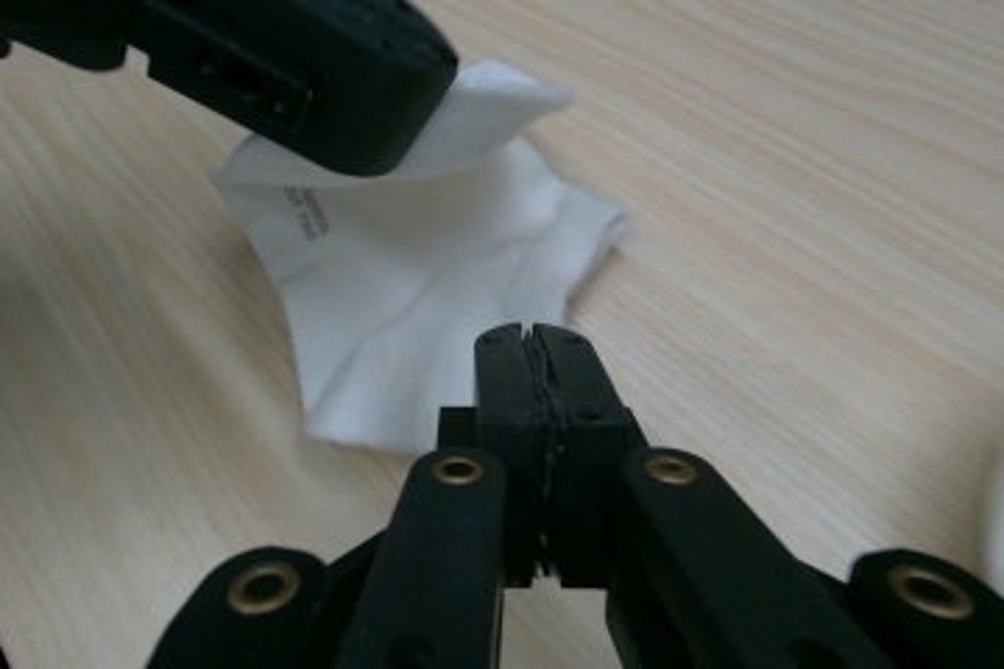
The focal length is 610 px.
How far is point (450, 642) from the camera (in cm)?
4.7
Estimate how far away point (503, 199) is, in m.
0.160
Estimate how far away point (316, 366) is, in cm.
14.1
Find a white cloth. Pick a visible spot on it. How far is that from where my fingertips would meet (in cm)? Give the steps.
Where the fingertips would meet: at (521, 369), depth ≈ 11.2 cm
White cloth: at (422, 299), depth ≈ 14.7 cm
Forward = object depth − fingertip depth = 14.7 − 11.2 = 3.5 cm
Right of the fingertips ≈ -2.1 cm
Down from the fingertips ≈ -1.5 cm
Total distance = √(forward² + right² + down²) = √(3.5² + (-2.1)² + (-1.5)²) = 4.3 cm
